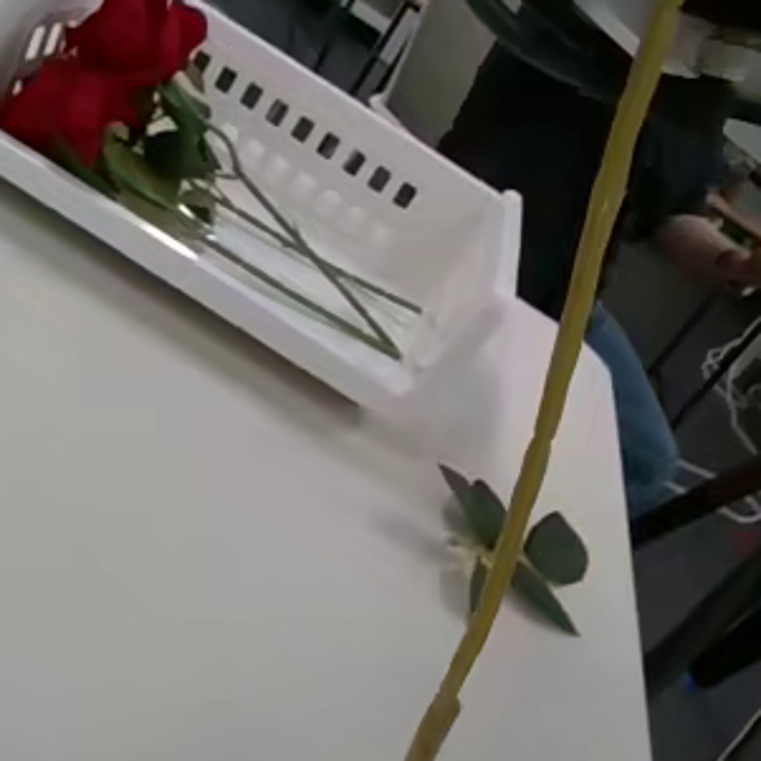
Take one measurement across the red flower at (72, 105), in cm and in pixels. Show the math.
Actual size ≈ 5.8 cm
Edge pixels: (49, 152), (90, 71)
Size in the image = √((90 - 49)² + (152 - 71)²) = 91 px
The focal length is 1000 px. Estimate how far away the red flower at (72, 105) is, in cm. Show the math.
Distance from the camera = focal length × actual size / size in the image = 1000 × 5.8 / 91 = 63.7 cm
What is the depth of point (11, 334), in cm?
50.7
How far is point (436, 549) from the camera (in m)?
0.557
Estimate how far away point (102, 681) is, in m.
0.368
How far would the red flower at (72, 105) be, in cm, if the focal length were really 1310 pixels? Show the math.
Distance from the camera = focal length × actual size / size in the image = 1310 × 5.8 / 91 = 83.5 cm
